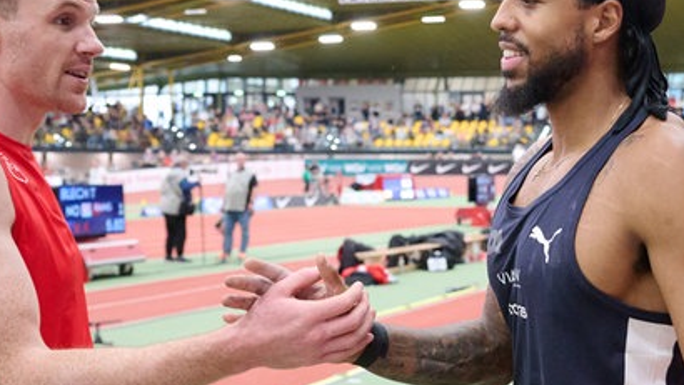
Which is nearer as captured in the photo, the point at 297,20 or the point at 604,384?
the point at 604,384

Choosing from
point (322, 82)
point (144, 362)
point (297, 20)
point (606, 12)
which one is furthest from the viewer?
point (322, 82)

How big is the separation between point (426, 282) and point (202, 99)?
172ft

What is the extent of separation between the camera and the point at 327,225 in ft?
90.6

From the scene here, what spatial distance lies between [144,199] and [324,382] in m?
27.4

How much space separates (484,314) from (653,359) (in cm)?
72

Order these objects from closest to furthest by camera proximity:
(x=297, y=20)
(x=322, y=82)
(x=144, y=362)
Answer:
(x=144, y=362) < (x=297, y=20) < (x=322, y=82)

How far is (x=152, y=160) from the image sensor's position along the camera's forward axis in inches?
1700

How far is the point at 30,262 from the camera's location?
2.39 m

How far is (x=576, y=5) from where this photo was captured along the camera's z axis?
2.40 metres

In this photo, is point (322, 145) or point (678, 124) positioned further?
point (322, 145)

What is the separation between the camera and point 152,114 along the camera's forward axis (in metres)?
67.5

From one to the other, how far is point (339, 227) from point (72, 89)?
24.5 m

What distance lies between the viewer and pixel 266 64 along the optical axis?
62757 mm

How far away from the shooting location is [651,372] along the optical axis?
2.22 meters

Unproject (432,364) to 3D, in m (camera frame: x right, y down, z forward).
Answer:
(0.24, 0.45, 2.81)

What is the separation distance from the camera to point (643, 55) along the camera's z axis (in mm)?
2464

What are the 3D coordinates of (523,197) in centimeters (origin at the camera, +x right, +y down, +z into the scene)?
(44, 1, 262)

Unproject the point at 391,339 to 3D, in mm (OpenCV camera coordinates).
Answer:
(128, 381, 2791)

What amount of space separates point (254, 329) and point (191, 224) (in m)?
26.0

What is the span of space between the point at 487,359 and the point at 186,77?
2632 inches

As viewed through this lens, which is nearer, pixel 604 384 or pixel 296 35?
pixel 604 384

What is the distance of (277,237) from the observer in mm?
24557
